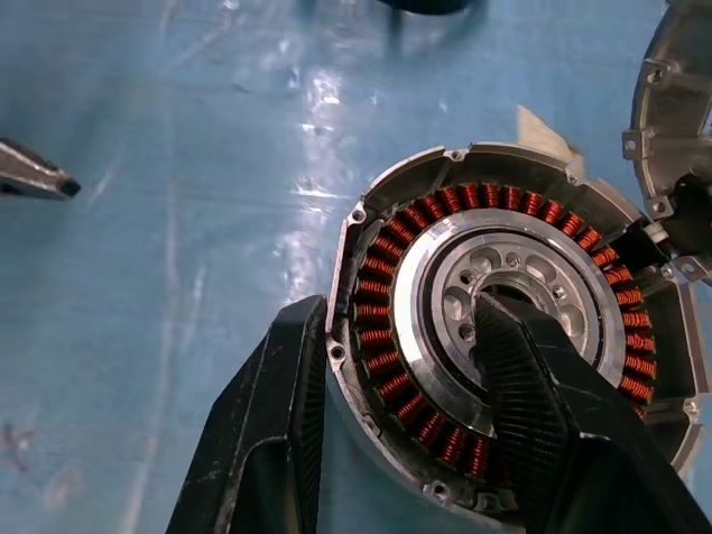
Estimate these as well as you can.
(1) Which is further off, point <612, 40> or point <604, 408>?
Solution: point <612, 40>
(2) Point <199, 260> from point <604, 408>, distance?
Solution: roughly 11.5 cm
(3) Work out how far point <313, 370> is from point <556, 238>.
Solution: roughly 7.0 cm
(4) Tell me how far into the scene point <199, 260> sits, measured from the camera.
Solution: roughly 13.8 cm
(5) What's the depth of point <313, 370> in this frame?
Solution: roughly 7.4 cm
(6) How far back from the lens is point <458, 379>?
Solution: roughly 9.5 cm
